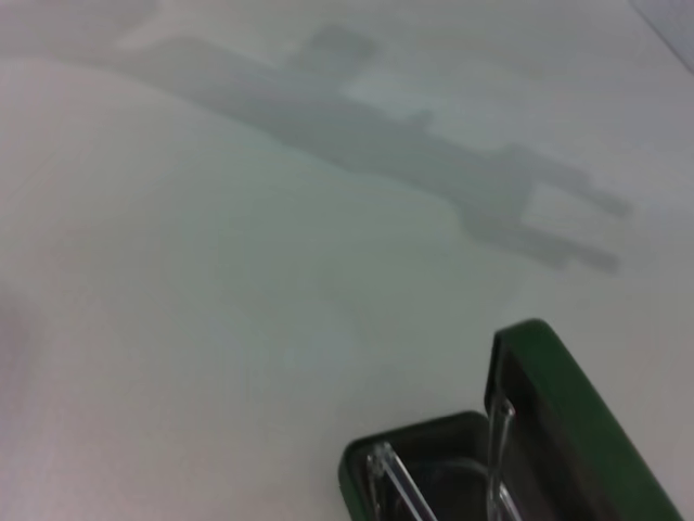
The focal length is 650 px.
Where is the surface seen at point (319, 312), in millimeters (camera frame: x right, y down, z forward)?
(-15, 22, 290)

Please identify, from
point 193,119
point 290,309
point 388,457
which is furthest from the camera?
point 193,119

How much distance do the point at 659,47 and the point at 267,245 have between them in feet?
1.412

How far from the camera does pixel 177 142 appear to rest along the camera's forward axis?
34.8cm

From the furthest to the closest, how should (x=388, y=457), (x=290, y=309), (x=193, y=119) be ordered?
1. (x=193, y=119)
2. (x=290, y=309)
3. (x=388, y=457)

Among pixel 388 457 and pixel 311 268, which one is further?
pixel 311 268

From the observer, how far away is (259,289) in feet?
0.956

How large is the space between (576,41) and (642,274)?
10.40 inches

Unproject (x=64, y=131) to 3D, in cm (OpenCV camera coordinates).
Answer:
(-14.8, -6.7, 33.8)

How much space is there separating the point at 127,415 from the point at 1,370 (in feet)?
0.160

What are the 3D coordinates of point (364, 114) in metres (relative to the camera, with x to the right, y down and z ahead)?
(0.007, -0.091, 0.405)

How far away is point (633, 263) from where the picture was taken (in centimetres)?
35.5

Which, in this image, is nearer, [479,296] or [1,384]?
[1,384]

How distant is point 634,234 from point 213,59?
0.273m

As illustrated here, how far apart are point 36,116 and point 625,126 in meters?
0.369

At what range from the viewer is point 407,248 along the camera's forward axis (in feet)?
1.077

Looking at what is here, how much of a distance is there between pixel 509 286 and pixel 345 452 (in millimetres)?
133

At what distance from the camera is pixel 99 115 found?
35.3cm

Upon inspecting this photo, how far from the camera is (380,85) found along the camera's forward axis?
0.435m

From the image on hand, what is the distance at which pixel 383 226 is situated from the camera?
0.335 m

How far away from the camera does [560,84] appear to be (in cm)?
48.6

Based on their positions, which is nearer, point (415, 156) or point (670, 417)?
point (670, 417)

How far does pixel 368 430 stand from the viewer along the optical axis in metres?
0.256
